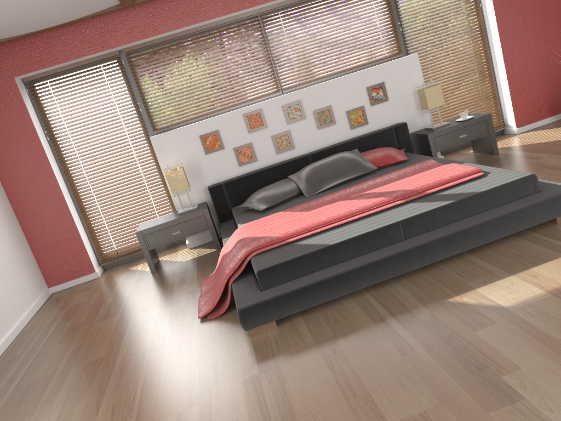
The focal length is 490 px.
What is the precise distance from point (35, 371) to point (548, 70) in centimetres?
580

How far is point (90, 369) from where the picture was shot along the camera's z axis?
299 cm

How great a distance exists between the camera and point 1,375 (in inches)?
130

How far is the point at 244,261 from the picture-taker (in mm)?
3175

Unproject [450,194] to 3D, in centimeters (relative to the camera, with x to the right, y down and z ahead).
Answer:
(109, -10, 312)

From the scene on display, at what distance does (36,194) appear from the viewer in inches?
190

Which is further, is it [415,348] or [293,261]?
[293,261]

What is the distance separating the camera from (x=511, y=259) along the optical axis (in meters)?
2.71

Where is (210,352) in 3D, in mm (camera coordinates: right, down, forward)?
(-396, 796, 2730)

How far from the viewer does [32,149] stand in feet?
15.5

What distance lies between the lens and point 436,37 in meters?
5.37

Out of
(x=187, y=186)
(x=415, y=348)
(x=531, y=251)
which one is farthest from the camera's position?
(x=187, y=186)

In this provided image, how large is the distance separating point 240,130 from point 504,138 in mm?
3010

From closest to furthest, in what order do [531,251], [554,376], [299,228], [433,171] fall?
[554,376] → [531,251] → [299,228] → [433,171]

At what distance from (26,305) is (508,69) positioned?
18.0ft

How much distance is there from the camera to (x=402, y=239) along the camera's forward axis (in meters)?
2.95

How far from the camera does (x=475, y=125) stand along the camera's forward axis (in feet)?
16.0

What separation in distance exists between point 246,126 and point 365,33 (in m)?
1.71

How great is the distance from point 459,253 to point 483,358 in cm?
110

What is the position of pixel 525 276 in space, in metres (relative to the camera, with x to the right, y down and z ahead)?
(1.25, 0.34, 2.49)

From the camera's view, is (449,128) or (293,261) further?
(449,128)

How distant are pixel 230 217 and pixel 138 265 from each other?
1.11m

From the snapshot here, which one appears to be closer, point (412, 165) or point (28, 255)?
point (412, 165)
